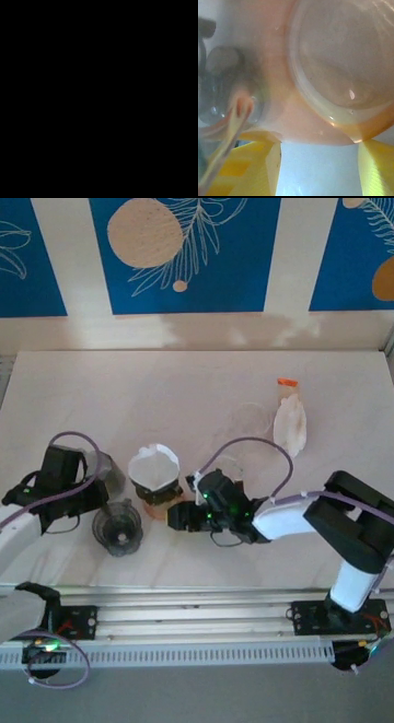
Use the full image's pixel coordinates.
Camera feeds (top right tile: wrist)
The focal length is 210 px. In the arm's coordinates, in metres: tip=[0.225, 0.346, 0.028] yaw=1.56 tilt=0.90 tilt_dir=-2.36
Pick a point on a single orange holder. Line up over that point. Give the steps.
Single orange holder: at (360, 47)
Where the gripper would land: (341, 142)
Error right in the image ≈ 0.012 m
Error up in the image ≈ 0.047 m
Image right, in the arm's axes = (cos(yaw), sin(yaw)) = (cos(1.56), sin(1.56)) = (0.011, 1.000)
Image up, in the arm's axes = (-sin(yaw), cos(yaw)) = (-1.000, 0.011)
Move = error right * image right + error up * image up = 0.012 * (0.011, 1.000) + 0.047 * (-1.000, 0.011) = (-0.047, 0.013) m
New position = tip + move = (0.225, 0.346) + (-0.047, 0.013) = (0.178, 0.359) m
Distance to move = sqrt((-0.047)^2 + 0.013^2) = 0.049 m
Already lined up (within 0.02 m)? 0.049 >= 0.02, so no
